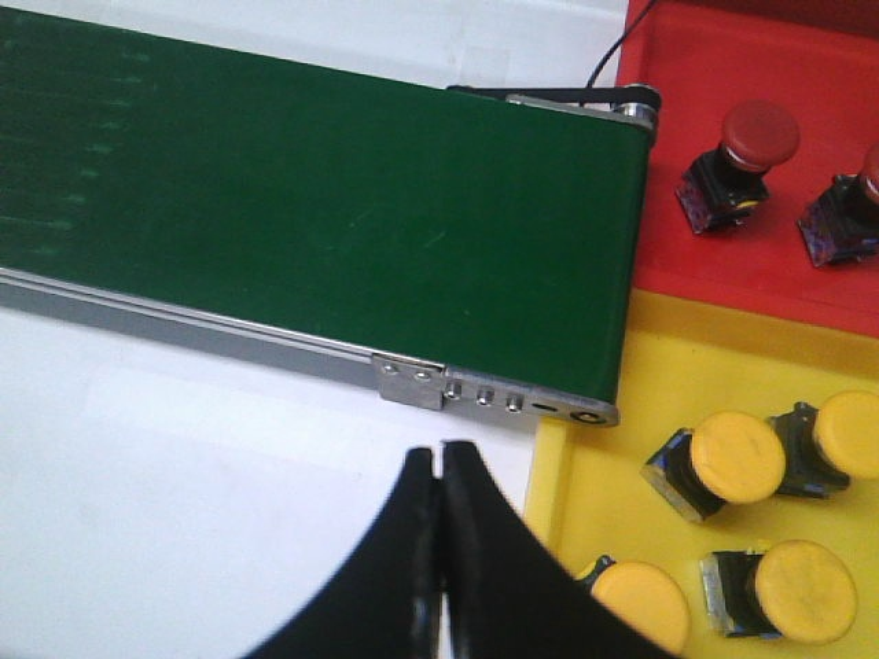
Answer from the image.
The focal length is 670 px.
If y increases upward from the bottom of the image, is the y of the yellow button near (806, 596) minus the y of the red button near (758, 133) positive or negative?
negative
Does the red button near (758, 133) lie within pixel columns width / 2 to width?
yes
